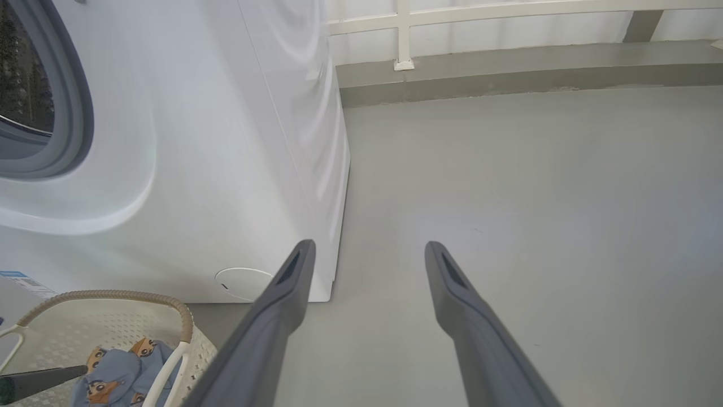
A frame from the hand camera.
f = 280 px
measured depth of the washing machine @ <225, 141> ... 23.2 cm
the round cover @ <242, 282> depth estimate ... 40.9 cm
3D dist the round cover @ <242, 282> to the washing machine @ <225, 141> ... 25.3 cm
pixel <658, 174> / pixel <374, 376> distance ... 72.7 cm
